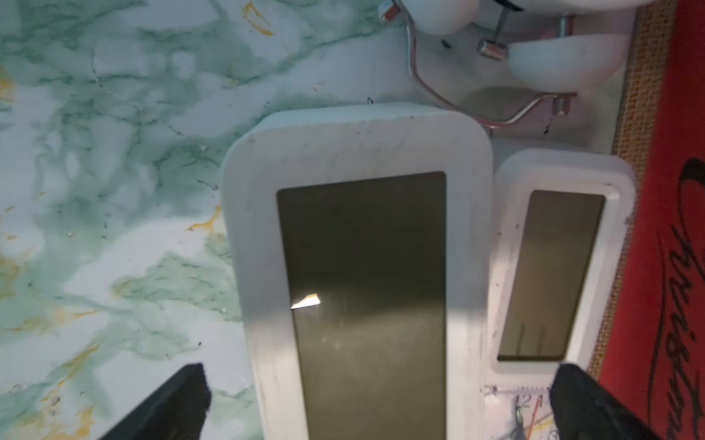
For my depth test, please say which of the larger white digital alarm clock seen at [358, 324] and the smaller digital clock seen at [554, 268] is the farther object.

The smaller digital clock.

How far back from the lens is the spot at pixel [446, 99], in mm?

131 mm.

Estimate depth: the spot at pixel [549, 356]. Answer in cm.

14.3 cm.

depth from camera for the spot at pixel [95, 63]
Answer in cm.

11.7 cm.

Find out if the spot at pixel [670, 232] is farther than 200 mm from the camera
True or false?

False.

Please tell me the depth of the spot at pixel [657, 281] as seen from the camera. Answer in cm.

14.8 cm.

